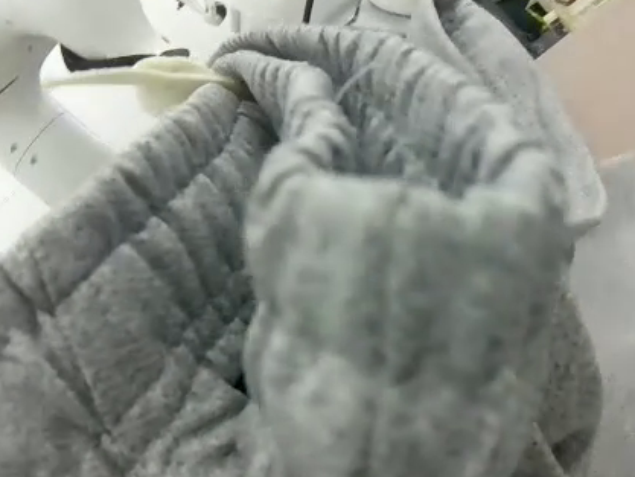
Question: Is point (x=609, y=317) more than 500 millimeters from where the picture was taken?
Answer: No

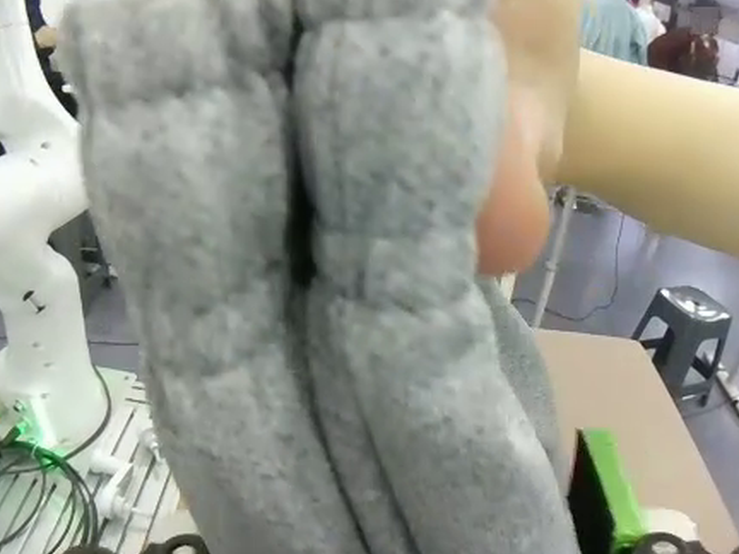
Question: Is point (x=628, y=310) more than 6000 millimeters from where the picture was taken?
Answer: No

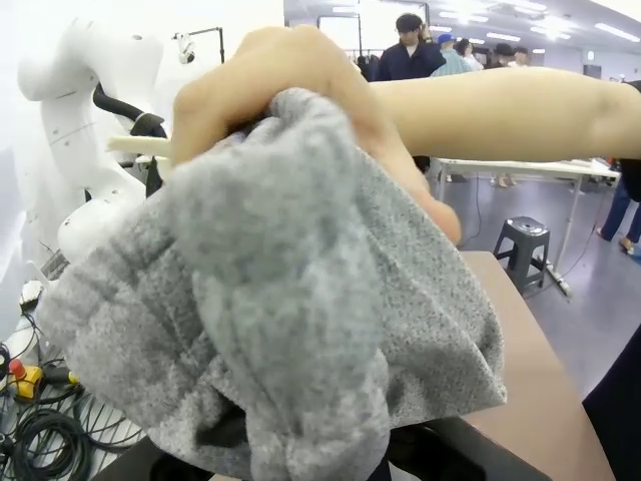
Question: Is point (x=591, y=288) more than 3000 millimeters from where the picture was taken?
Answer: No

